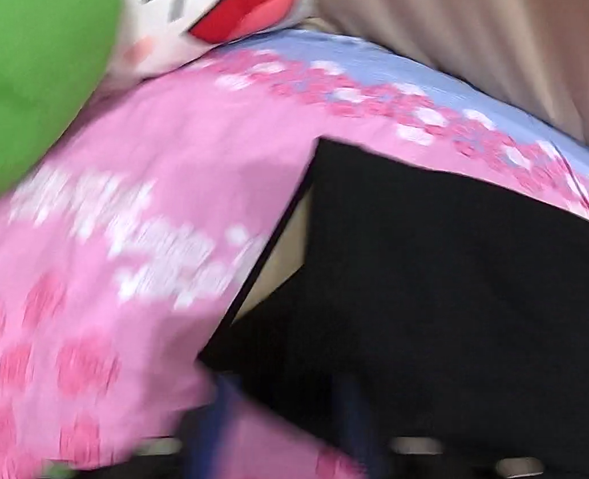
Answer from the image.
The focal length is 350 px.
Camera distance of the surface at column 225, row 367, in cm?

14.2 cm

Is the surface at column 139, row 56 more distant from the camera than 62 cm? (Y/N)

N

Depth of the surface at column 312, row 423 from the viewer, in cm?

13.0 cm

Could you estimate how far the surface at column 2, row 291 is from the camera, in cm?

15.7 cm

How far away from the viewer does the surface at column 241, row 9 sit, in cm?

37.0 cm

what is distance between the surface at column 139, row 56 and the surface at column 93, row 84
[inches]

3.9 in

